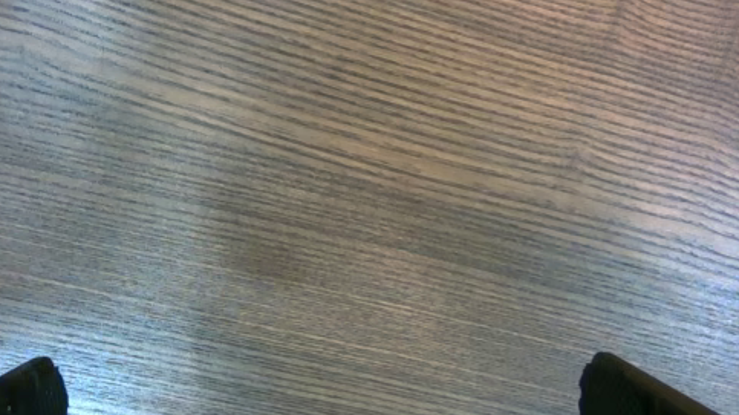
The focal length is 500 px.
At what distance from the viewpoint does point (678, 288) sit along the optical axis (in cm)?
16.5

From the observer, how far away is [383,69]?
5.78 inches

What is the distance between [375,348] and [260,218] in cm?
5.3

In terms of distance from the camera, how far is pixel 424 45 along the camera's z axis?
148 mm

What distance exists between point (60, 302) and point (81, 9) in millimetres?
86

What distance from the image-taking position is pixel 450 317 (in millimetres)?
156

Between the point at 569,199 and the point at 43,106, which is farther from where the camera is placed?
the point at 569,199

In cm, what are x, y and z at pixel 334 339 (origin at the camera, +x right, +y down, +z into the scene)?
(-1.1, 4.0, 15.2)

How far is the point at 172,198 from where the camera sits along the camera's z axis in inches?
5.60

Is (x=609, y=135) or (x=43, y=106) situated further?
(x=609, y=135)

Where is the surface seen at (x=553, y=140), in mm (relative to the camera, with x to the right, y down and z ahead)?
(55, -20, 155)

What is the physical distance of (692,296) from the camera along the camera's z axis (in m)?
0.165

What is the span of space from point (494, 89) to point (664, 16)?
0.056 meters

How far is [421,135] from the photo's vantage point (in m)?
0.150

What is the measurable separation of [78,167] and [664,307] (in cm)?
18.5

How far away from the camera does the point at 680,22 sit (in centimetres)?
15.7

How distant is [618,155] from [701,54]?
3.9 centimetres

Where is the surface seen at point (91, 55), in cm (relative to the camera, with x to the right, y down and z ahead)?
(-8.0, -4.4, 13.6)

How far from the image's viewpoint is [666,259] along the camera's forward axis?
163 mm

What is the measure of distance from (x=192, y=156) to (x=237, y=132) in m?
0.015
